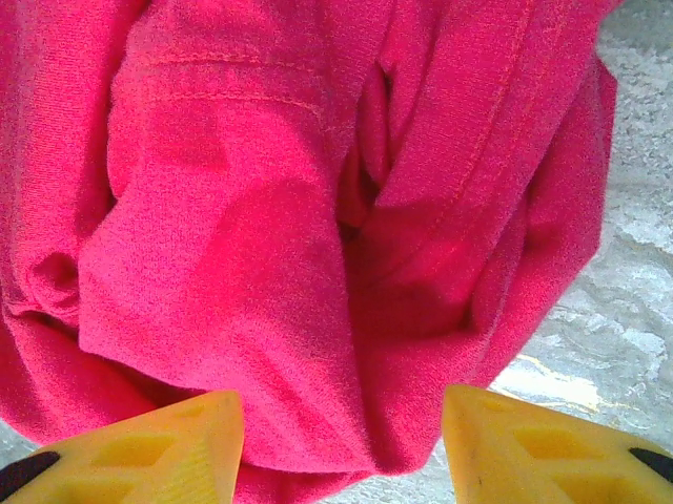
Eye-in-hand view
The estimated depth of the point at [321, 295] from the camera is 104 millimetres.
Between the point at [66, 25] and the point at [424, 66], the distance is 92 millimetres.
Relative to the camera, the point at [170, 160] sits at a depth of 95 millimetres.
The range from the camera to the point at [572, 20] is 94 millimetres.
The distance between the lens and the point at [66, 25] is 105 millimetres.
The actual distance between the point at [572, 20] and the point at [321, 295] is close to 88 millimetres.
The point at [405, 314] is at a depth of 119 millimetres.
